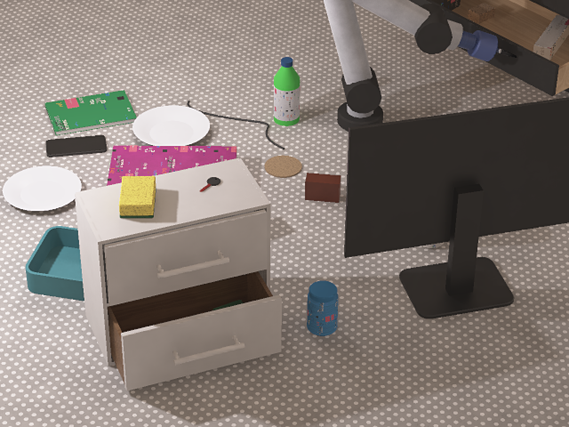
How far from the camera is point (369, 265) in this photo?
336.1 centimetres

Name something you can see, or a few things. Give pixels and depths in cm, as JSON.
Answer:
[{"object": "phone", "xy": [76, 146], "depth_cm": 372.5}, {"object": "sponge", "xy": [137, 197], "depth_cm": 296.3}]

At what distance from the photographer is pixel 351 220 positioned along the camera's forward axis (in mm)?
3103

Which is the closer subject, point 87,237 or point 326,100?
point 87,237

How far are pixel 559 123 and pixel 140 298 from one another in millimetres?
928

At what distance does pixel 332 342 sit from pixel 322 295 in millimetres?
111

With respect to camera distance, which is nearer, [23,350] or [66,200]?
[23,350]

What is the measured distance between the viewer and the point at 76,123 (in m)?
3.803

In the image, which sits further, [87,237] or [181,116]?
[181,116]

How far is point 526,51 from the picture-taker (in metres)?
3.730

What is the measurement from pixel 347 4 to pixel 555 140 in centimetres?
72.3

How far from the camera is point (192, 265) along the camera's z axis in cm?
296.4

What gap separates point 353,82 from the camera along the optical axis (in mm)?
3731

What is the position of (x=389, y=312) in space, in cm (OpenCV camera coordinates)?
(22.6, 21.3, 322.9)

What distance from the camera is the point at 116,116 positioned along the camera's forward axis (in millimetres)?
3831

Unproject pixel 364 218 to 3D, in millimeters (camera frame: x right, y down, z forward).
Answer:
(166, 10, 3109)

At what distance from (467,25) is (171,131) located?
2.638 feet

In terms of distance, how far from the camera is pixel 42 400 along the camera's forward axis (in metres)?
3.002
